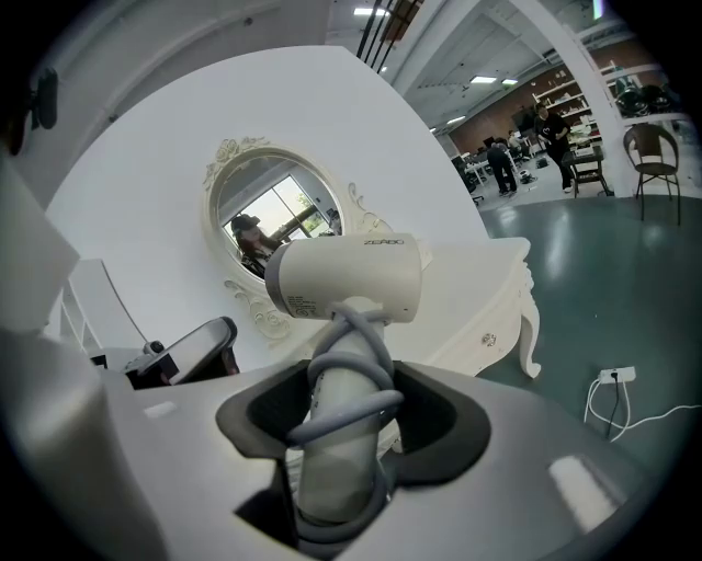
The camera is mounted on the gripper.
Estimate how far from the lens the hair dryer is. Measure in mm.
101
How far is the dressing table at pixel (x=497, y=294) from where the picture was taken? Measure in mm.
280
